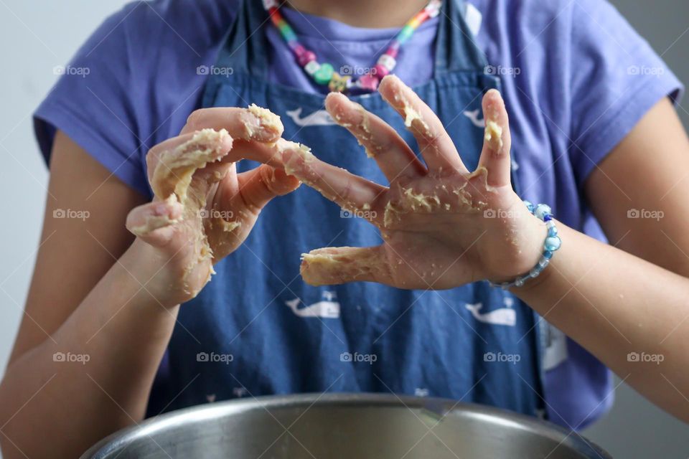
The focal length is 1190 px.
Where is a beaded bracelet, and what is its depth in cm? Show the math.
Position in the image: (547, 246)
Opposite edges: (520, 286), (550, 208)
Size in pixels = √((550 − 520)² + (286 − 208)²) = 84 px
Real size ≈ 4.8 cm
Depth = focal length × real size ÷ size in pixels = 1190 × 4.8 ÷ 84 = 68.0 cm
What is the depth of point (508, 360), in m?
0.829
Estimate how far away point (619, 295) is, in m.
0.742
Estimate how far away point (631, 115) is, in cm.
81.2
